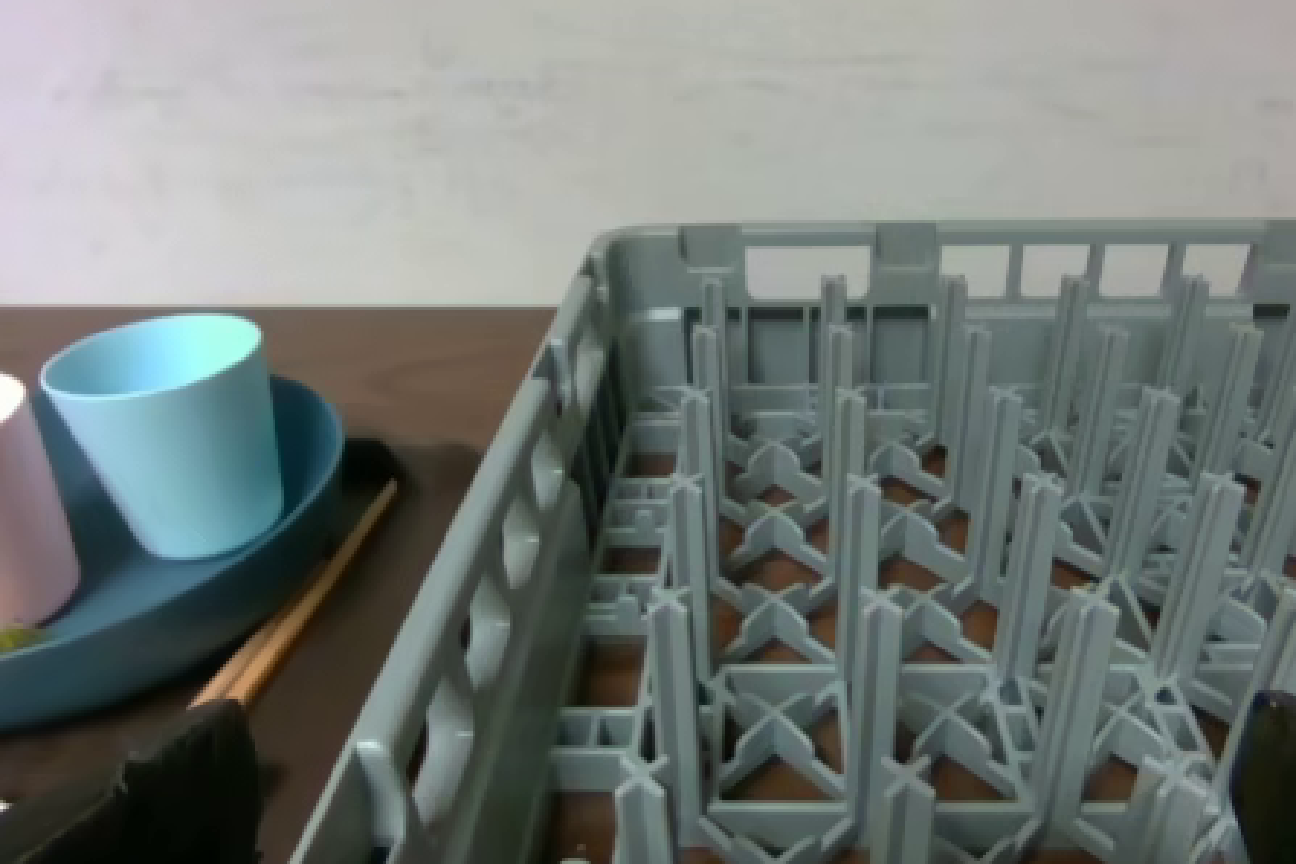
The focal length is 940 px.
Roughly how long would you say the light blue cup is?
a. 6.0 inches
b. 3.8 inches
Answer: b
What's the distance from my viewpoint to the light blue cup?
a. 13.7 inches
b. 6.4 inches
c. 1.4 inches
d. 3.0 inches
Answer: a
